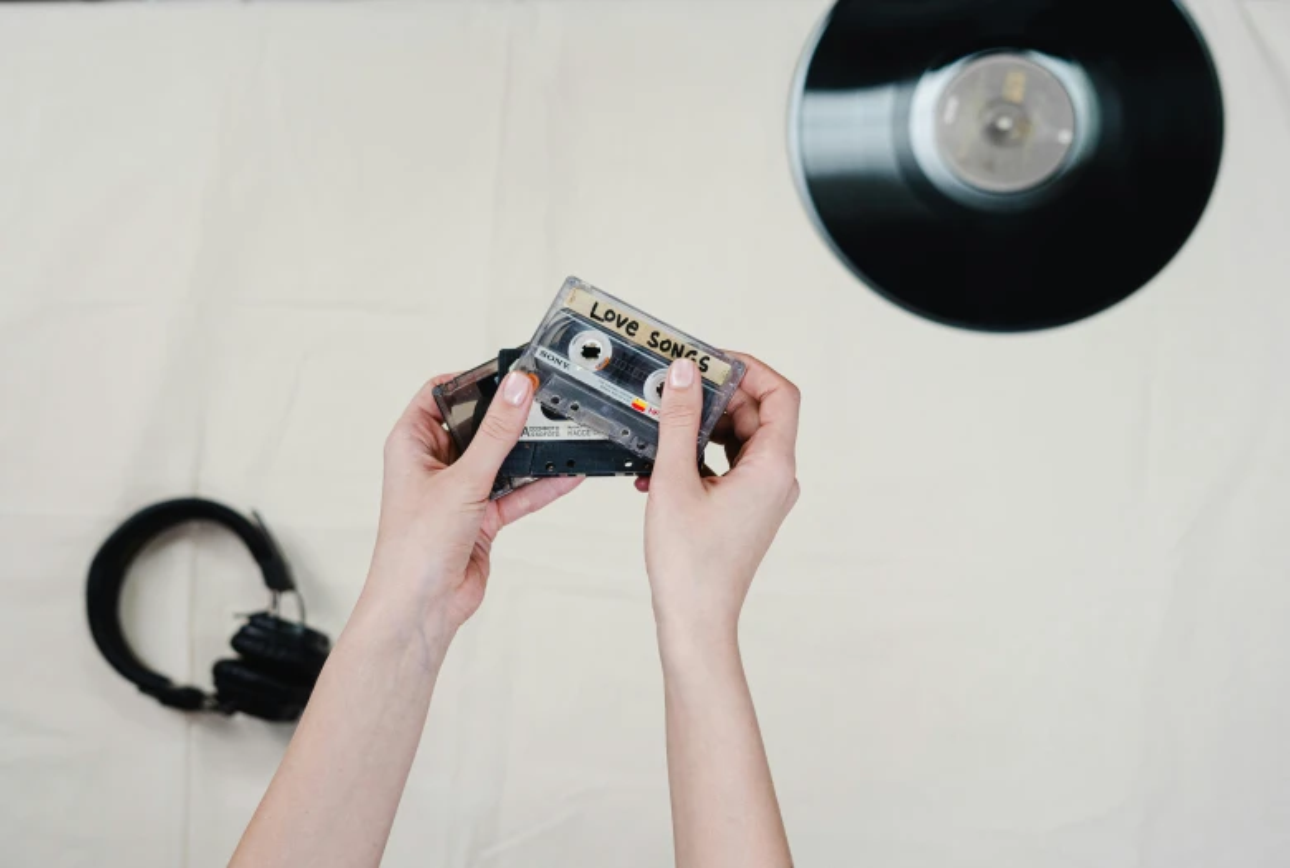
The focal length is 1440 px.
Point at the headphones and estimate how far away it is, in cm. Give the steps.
Location: (255, 643)
Opposite edges: (105, 543), (308, 695)
Apparent size = sqrt((308 - 105)**2 + (695 - 543)**2) = 254 px
Physical size ~ 16.7 cm
Distance = focal length * physical size / apparent size = 1440 * 16.7 / 254 = 94.7 cm
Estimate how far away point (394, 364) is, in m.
1.01
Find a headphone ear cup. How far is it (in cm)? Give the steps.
Location: (281, 648)
Opposite edges: (237, 632), (323, 663)
Apparent size = sqrt((323 - 237)**2 + (663 - 632)**2) = 91 px
Physical size ~ 5.9 cm
Distance = focal length * physical size / apparent size = 1440 * 5.9 / 91 = 93.4 cm
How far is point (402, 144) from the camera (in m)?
1.04
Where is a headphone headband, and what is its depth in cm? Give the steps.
Location: (116, 579)
Opposite edges: (108, 662), (227, 508)
Apparent size = sqrt((227 - 108)**2 + (662 - 508)**2) = 195 px
Physical size ~ 13.0 cm
Distance = focal length * physical size / apparent size = 1440 * 13.0 / 195 = 96.0 cm
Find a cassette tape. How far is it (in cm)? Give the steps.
Location: (619, 367)
Opposite edges: (533, 336), (726, 404)
Apparent size = sqrt((726 - 533)**2 + (404 - 336)**2) = 205 px
Physical size ~ 11.1 cm
Distance = focal length * physical size / apparent size = 1440 * 11.1 / 205 = 78.0 cm
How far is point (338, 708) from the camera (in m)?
0.70
